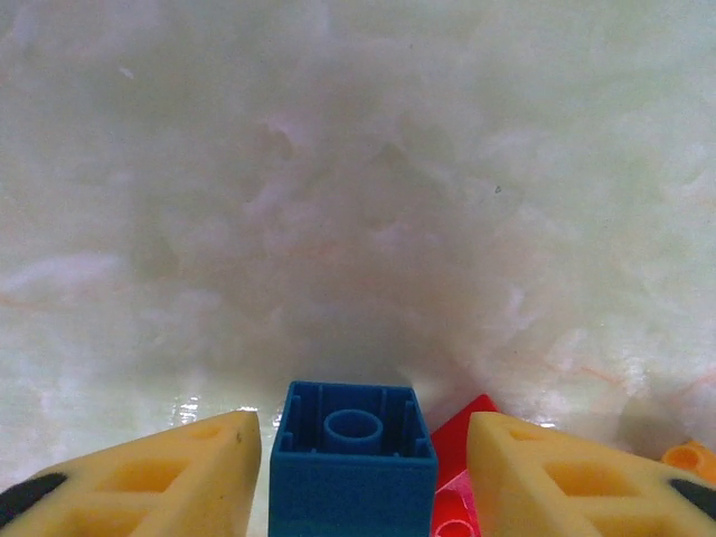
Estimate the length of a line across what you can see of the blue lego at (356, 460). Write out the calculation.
True size ≈ 3.1 cm
Edges: (271, 458), (437, 462)
Size in pixels = √((437 - 271)² + (462 - 458)²) = 166 px
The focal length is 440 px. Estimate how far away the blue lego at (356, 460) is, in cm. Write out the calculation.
Depth = focal length · true size / size in pixels = 440 · 3.1 / 166 = 8.2 cm
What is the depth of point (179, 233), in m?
0.104
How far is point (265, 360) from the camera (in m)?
0.111
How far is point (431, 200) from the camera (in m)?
0.104
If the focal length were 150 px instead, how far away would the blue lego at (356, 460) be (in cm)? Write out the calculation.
Depth = focal length · true size / size in pixels = 150 · 3.1 / 166 = 2.8 cm
